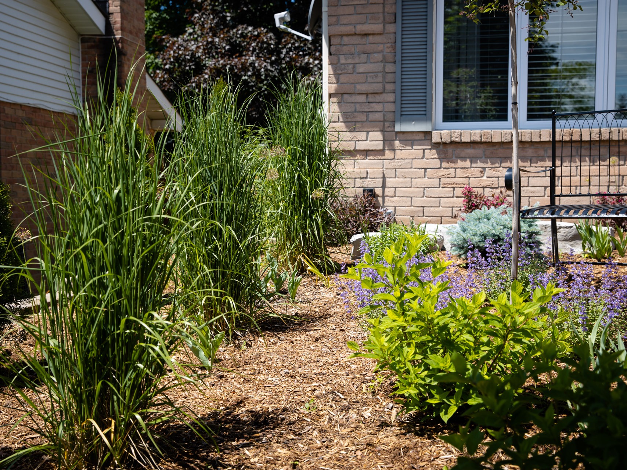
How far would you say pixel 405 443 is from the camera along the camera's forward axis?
6.12 feet

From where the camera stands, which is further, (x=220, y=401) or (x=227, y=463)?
(x=220, y=401)

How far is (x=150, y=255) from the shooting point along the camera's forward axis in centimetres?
171

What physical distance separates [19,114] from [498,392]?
27.0 ft

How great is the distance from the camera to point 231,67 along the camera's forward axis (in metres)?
14.4

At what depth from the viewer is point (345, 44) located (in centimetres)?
614

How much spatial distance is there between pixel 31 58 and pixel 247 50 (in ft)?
23.8

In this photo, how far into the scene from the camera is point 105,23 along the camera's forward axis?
28.9 feet

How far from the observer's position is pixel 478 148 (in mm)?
5965

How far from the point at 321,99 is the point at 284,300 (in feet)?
7.31

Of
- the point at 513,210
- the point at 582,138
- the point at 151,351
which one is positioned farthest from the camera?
the point at 582,138

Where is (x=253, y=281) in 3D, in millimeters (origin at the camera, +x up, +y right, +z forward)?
(-268, -345, 3094)

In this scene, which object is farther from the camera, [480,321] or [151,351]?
[480,321]

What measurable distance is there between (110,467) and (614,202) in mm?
5500

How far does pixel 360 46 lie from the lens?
20.0 feet

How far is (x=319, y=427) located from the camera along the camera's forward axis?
2.00m

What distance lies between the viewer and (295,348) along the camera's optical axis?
2.84 m

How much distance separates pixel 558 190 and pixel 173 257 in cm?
440

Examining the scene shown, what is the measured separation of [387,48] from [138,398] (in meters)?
5.29

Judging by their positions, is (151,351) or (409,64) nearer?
(151,351)

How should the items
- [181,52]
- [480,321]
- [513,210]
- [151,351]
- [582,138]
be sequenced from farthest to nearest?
[181,52], [582,138], [513,210], [480,321], [151,351]

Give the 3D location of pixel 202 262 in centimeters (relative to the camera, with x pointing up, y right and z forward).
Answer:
(-15, -59, 284)

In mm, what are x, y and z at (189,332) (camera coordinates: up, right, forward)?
(-437, -557, 2400)
